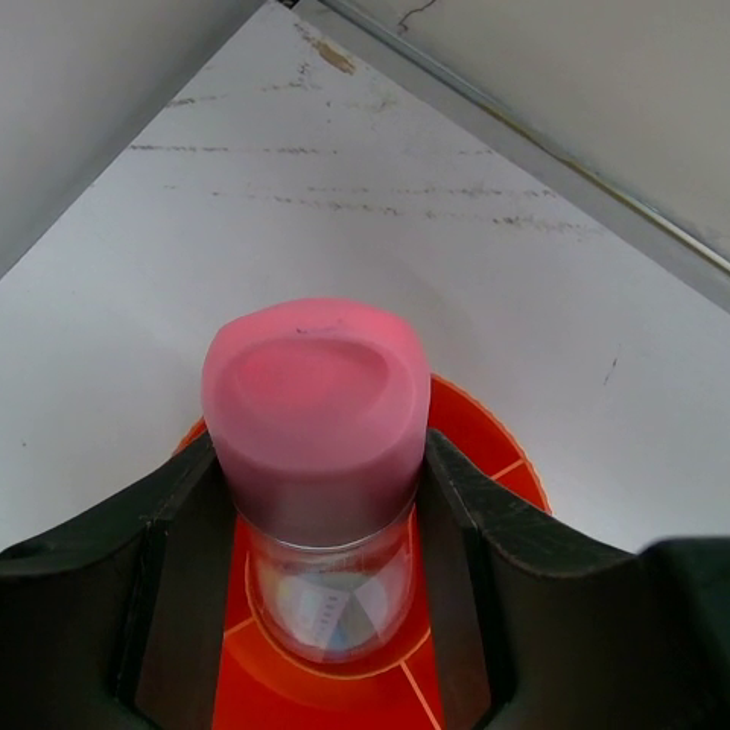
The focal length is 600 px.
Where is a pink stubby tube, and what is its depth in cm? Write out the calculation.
Position in the image: (314, 384)
Edge pixels: (227, 480), (415, 480)
Apparent size = 415 - 227 = 188 px
Physical size ≈ 3.8 cm
Distance from the camera = focal length * physical size / apparent size = 600 * 3.8 / 188 = 12.1 cm
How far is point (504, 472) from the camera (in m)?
0.218
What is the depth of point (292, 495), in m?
0.113
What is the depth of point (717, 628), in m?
0.033
